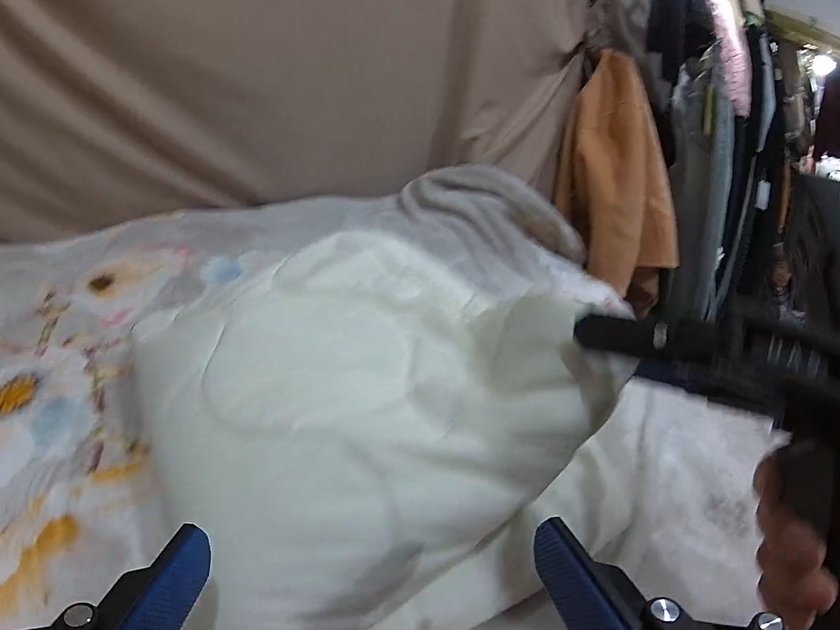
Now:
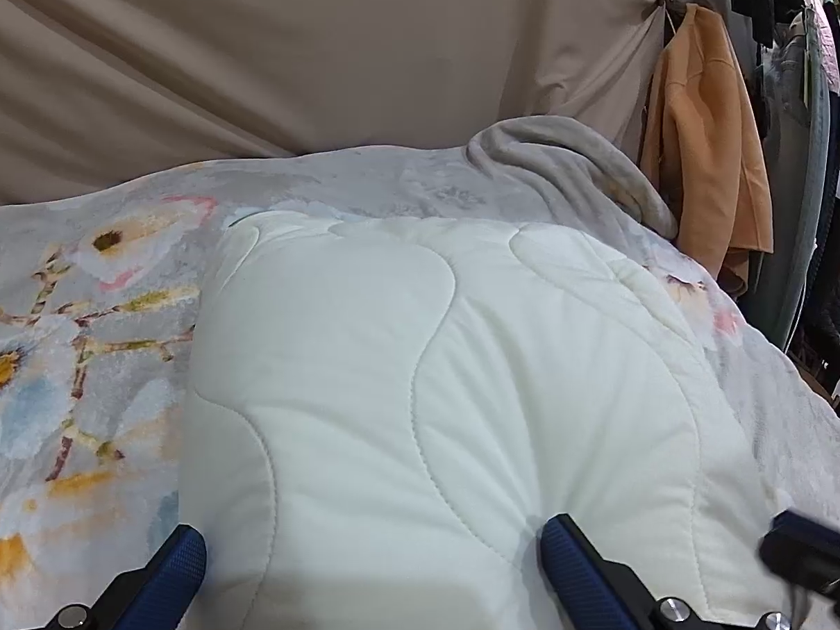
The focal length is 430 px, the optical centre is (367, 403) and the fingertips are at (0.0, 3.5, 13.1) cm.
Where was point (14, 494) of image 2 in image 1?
[58, 484]
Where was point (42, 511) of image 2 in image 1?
[89, 494]
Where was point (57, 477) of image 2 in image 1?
[96, 469]
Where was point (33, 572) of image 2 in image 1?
[88, 539]
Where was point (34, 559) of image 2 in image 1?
[87, 530]
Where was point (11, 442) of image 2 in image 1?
[45, 447]
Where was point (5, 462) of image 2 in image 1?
[43, 463]
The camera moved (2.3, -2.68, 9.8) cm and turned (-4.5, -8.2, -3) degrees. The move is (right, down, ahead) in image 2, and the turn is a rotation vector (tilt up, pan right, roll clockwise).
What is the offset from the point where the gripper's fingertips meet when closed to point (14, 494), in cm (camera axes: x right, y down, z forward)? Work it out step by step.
Same point in image 1: (58, 484)
Lens distortion: too large to triangulate
Depth: about 19.4 cm
Right of the camera: about -21.8 cm
Down from the camera: about 5.6 cm
From the fingertips = (right, down, depth) - fingertips = (-21.8, 5.6, 19.4) - (0.0, 3.5, 13.1) = (-21.8, 2.1, 6.3) cm
Between the fingers? no
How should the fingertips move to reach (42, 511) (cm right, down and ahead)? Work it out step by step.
Same point in image 1: (89, 494)
Lens distortion: too large to triangulate
Depth: about 19.0 cm
Right of the camera: about -18.8 cm
Down from the camera: about 6.3 cm
From the fingertips = (right, down, depth) - fingertips = (-18.8, 6.3, 19.0) - (0.0, 3.5, 13.1) = (-18.8, 2.8, 5.9) cm
Between the fingers? no
